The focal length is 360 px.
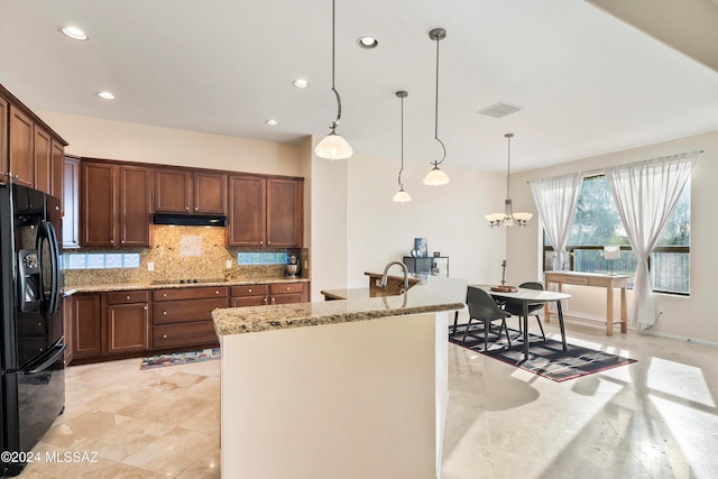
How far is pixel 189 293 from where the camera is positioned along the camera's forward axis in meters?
4.44

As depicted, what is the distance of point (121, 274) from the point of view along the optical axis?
457cm

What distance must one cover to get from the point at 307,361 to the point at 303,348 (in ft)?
0.22

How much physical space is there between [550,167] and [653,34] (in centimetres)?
474

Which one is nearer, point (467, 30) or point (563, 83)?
point (467, 30)

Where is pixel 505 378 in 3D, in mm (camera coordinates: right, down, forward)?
(1506, 1431, 3664)

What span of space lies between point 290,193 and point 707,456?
4905 millimetres

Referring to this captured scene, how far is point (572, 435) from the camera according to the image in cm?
259

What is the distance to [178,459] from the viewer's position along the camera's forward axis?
2.32m

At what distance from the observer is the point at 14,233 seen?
2223 millimetres

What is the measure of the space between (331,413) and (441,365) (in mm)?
999

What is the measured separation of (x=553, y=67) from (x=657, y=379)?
3233mm

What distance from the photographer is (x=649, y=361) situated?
4.15m

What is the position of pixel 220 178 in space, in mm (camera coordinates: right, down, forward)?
(-1894, -828, 4871)

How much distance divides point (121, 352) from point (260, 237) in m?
2.15

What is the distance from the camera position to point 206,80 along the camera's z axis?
10.8ft

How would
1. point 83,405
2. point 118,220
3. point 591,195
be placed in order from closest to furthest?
point 83,405
point 118,220
point 591,195

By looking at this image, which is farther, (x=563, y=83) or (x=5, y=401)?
(x=563, y=83)

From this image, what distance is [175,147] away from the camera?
479 cm

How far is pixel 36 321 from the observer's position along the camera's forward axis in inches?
96.8

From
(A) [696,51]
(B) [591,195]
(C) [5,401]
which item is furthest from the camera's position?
(B) [591,195]

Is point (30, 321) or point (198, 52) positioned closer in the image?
point (30, 321)

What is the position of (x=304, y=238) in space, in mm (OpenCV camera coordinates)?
(-802, -17, 5254)
